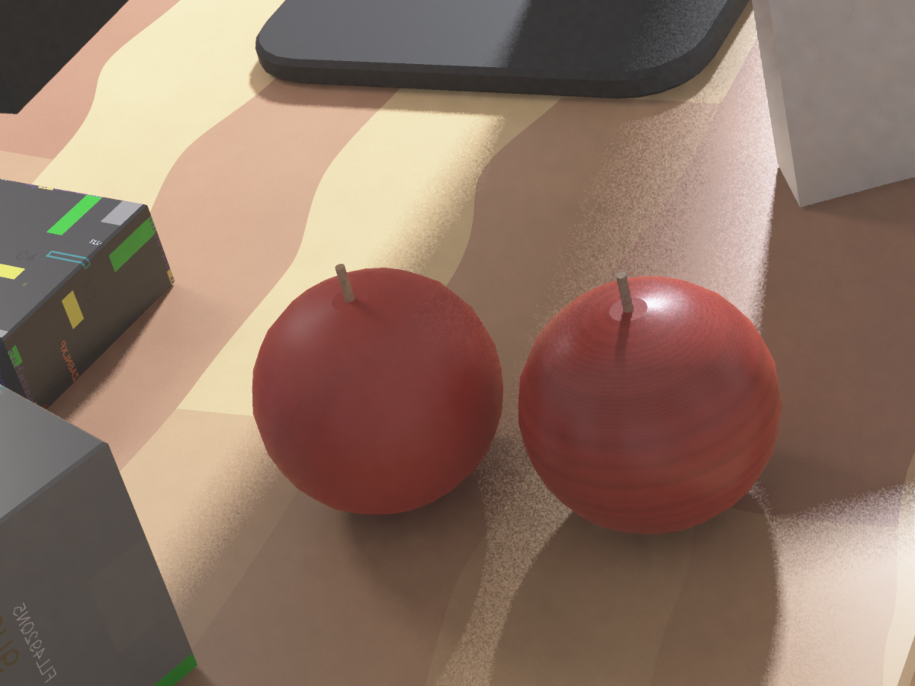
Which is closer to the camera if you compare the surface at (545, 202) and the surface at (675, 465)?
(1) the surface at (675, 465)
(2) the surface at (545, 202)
(1)
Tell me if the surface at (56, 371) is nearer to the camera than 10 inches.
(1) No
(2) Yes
(1)
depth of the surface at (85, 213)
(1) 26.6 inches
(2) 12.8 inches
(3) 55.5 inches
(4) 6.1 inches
(1)
